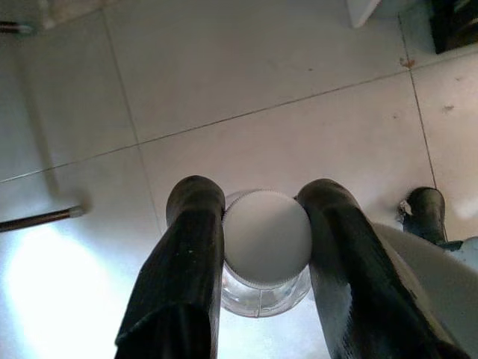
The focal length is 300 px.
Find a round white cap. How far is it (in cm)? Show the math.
Location: (267, 241)
Edges: (264, 190), (270, 287)
Size in the image = sqrt((270 - 264)^2 + (287 - 190)^2) = 97 px
True size ≈ 2.8 cm
Depth = focal length * true size / size in the image = 300 * 2.8 / 97 = 8.7 cm
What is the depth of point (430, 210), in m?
0.594
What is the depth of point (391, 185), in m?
0.629
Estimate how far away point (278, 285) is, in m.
0.083
